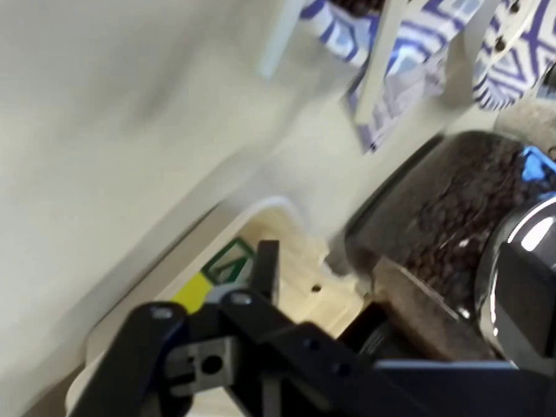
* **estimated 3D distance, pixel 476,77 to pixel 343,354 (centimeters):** 25.1
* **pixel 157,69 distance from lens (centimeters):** 17.9
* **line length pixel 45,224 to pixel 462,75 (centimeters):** 29.0
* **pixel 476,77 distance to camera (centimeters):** 28.4
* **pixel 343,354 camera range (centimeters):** 8.9
